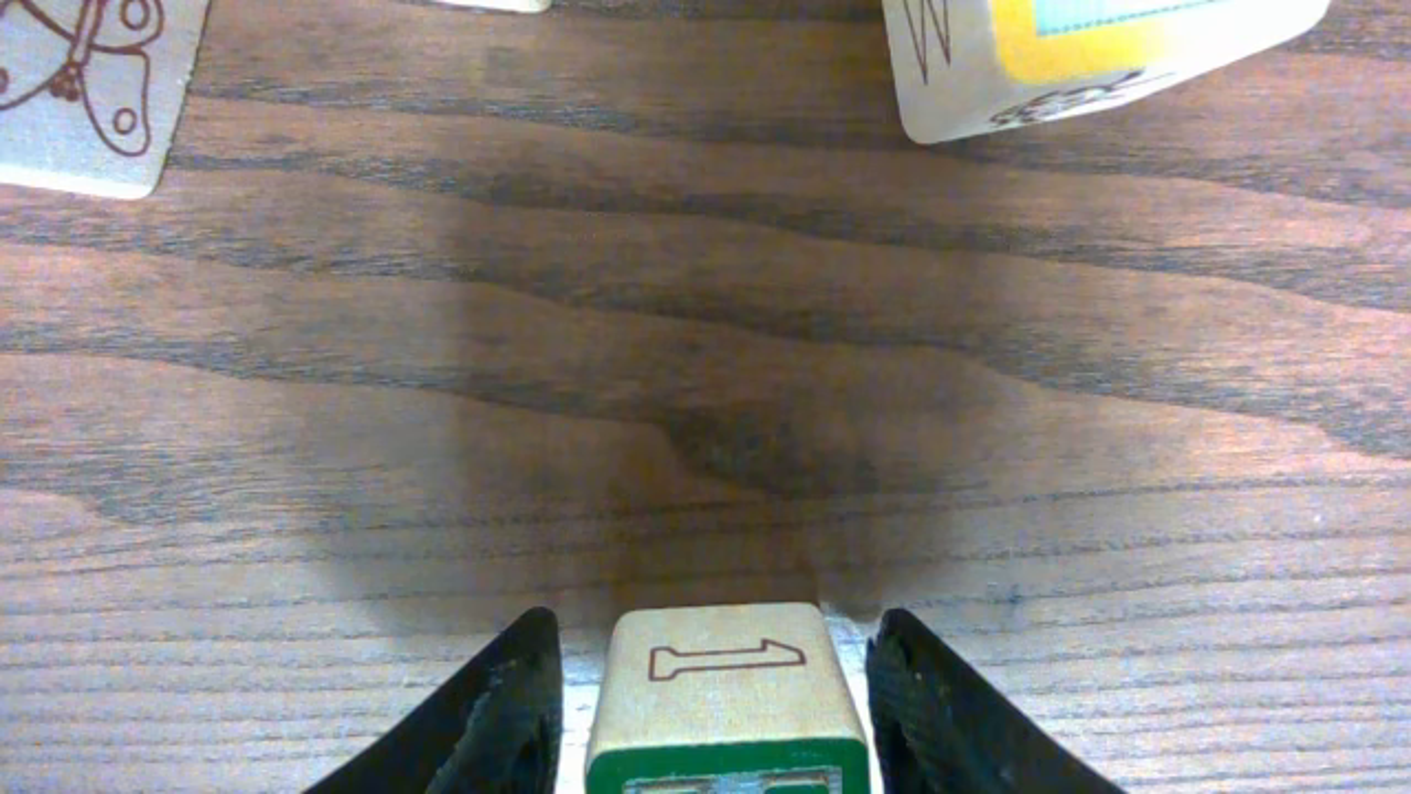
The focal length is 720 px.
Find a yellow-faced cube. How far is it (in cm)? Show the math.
Location: (728, 715)
Edge pixels: (600, 699), (849, 699)
Size in the image = 849 - 600 = 249 px
Physical size ~ 2.7 cm
Distance = focal length * physical size / size in the image = 720 * 2.7 / 249 = 7.8 cm
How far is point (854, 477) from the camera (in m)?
0.099
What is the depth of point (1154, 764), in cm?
10.9
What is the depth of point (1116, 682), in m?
0.106
